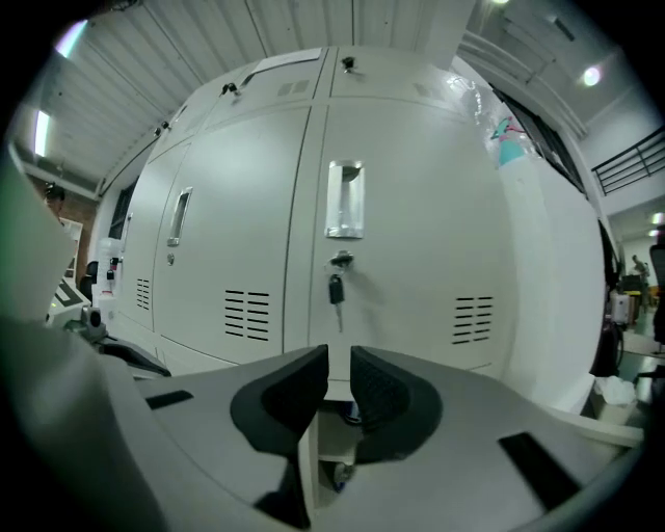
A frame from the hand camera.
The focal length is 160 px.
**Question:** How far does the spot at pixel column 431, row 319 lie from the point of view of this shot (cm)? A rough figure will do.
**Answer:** ~16 centimeters

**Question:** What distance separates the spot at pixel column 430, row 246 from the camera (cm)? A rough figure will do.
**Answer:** ~17 centimeters

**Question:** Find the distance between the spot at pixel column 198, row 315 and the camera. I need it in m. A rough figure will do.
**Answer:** ~0.19 meters

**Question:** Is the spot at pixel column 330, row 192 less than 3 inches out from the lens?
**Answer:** no

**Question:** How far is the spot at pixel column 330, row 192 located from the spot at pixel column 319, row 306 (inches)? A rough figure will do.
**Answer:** ~5 inches

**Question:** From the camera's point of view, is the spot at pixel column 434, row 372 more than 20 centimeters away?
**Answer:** no

